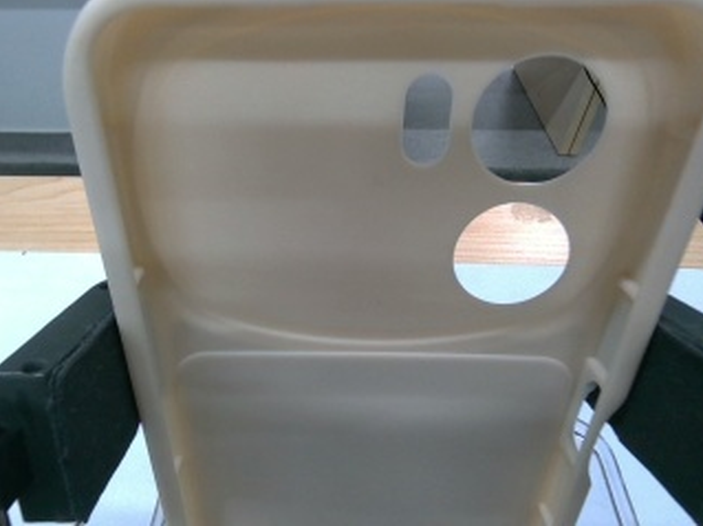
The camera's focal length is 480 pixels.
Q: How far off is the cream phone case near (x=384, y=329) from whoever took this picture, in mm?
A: Approximately 81 mm.
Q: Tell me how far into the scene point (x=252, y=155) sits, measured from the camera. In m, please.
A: Approximately 0.067 m.
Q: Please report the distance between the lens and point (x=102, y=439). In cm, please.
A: Approximately 7.1 cm.
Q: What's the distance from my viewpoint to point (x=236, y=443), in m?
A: Approximately 0.090 m.
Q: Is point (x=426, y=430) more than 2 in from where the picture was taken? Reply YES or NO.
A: YES.
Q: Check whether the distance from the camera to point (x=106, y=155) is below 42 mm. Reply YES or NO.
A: NO.
